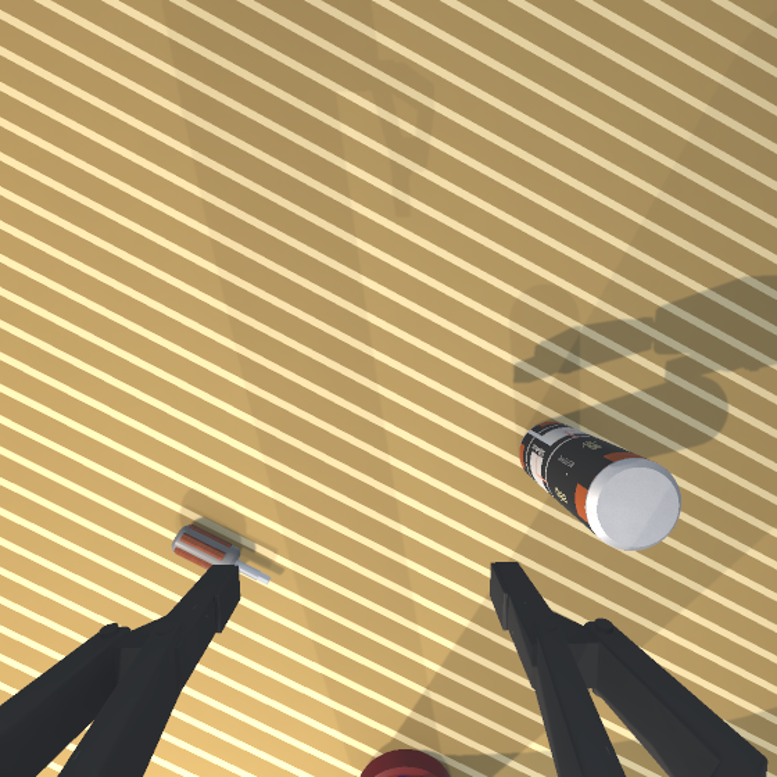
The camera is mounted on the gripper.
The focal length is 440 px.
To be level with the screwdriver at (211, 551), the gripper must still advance 190mm.
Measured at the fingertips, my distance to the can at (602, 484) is 150mm.
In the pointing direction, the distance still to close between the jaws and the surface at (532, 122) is 225mm.
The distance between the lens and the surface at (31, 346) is 367mm.
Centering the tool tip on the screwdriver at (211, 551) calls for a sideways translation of 136mm to the left.
